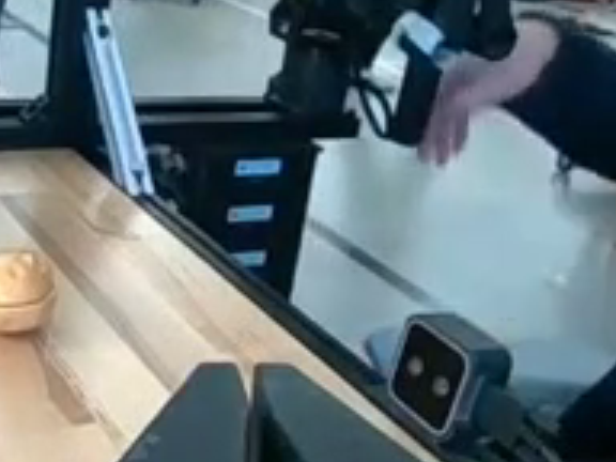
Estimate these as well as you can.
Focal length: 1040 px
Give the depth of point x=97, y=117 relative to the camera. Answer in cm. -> I'd say 79.8cm.
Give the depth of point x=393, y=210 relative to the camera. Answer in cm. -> I'd say 322.6cm.
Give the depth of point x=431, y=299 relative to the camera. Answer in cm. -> I'd say 266.0cm.
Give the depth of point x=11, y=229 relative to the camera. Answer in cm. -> I'd say 64.7cm.
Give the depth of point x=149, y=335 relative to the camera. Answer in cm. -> I'd say 55.2cm.
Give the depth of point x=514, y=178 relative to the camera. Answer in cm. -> I'd say 375.6cm.
